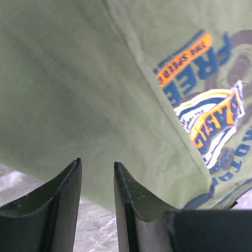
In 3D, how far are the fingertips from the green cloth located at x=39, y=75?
approximately 0.068 m
